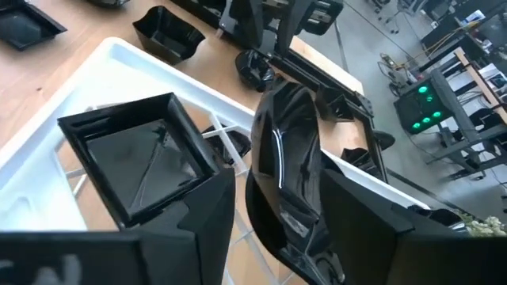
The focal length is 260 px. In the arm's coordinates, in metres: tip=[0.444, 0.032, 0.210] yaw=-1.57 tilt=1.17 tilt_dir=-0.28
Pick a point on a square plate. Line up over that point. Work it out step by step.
Square plate: pixel (135, 161)
Where the gripper would land: (269, 193)
Offset right in the image ≈ -0.054 m
Offset up in the image ≈ 0.023 m
Image right, in the arm's axes = (cos(yaw), sin(yaw)) = (cos(-1.57), sin(-1.57)) = (0.001, -1.000)
Image up, in the arm's axes = (-sin(yaw), cos(yaw)) = (1.000, 0.001)
Move = offset right · image right + offset up · image up = -0.054 · (0.001, -1.000) + 0.023 · (1.000, 0.001) = (0.023, 0.054) m
New position = tip + move = (0.444, 0.032) + (0.023, 0.054) = (0.467, 0.086) m
Length of the move = √(0.023² + 0.054²) = 0.059 m
Lined up before the move (within 0.02 m)? 0.059 ≥ 0.02, so no
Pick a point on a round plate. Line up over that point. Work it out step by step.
Round plate: pixel (287, 171)
Where the gripper would land: (269, 193)
Offset right in the image ≈ 0.006 m
Offset up in the image ≈ 0.011 m
Image right, in the arm's axes = (cos(yaw), sin(yaw)) = (cos(-1.57), sin(-1.57)) = (0.001, -1.000)
Image up, in the arm's axes = (-sin(yaw), cos(yaw)) = (1.000, 0.001)
Move = offset right · image right + offset up · image up = 0.006 · (0.001, -1.000) + 0.011 · (1.000, 0.001) = (0.011, -0.006) m
New position = tip + move = (0.444, 0.032) + (0.011, -0.006) = (0.455, 0.026) m
Length of the move = √(0.011² + (-0.006)²) = 0.013 m
Lined up before the move (within 0.02 m)? 0.013 < 0.02, so yes
